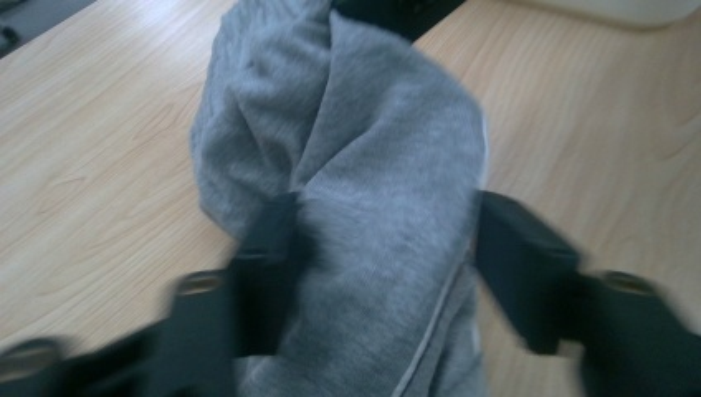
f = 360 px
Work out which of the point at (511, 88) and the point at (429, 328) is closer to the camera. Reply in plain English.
The point at (429, 328), it seems.
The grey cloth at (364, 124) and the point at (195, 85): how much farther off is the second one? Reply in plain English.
My estimate is 156 mm.
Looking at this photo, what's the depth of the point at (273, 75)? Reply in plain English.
About 106 mm.
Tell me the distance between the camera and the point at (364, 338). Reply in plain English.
Roughly 83 mm from the viewpoint.
